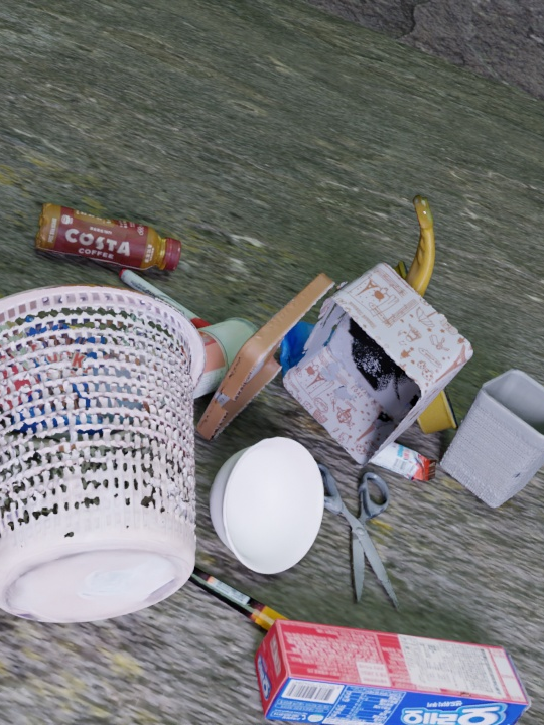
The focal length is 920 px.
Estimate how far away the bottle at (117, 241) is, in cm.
113.1
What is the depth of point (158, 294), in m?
1.09
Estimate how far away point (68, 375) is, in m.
0.91
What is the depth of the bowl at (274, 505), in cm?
82.3
